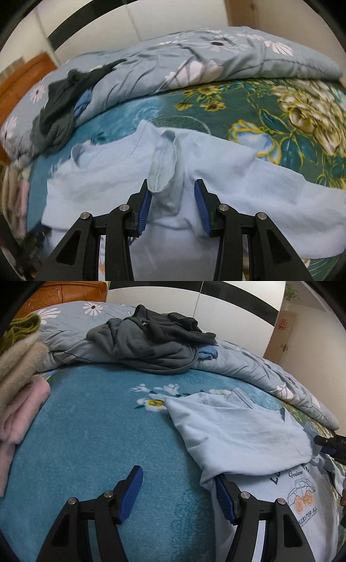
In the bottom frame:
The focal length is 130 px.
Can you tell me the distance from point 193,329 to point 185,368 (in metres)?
0.198

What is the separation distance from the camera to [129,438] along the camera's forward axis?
0.144 meters

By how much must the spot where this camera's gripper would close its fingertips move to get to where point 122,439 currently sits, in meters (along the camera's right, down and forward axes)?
(-0.058, -0.028, 0.010)

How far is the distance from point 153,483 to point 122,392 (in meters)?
0.157

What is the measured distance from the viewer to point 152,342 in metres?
0.225

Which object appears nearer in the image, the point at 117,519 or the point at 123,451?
the point at 117,519

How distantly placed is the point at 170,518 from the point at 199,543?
3.5 cm

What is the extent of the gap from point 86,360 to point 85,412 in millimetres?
207

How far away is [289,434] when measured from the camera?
0.176 meters

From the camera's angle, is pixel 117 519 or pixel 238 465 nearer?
pixel 117 519

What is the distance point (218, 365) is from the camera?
310 millimetres

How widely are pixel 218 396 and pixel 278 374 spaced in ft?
1.408

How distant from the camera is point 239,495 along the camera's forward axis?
7.4 cm

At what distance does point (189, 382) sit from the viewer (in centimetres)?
25.4

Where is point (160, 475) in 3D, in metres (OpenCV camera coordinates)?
(-0.014, 0.040, 0.121)

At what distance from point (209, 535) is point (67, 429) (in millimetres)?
199

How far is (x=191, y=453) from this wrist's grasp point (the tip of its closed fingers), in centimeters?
2.2

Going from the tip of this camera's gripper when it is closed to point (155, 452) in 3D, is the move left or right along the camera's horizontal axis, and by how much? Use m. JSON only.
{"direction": "left", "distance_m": 0.020}

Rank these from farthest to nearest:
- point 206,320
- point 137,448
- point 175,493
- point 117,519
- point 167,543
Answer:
point 206,320 → point 137,448 → point 175,493 → point 167,543 → point 117,519

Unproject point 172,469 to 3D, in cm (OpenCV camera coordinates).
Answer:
(-0.3, 3.5, 12.8)

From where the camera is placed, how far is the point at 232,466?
0.111m

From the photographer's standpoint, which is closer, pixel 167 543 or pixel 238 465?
pixel 167 543

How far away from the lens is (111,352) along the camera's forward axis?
0.744ft

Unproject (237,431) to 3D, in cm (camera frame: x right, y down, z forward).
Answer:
(8.1, -0.3, 16.1)

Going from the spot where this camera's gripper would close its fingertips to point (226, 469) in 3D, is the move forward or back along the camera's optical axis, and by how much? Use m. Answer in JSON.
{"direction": "back", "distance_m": 0.026}

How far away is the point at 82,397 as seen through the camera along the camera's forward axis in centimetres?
17.5

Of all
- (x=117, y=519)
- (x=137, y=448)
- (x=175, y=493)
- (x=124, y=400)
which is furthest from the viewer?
(x=124, y=400)
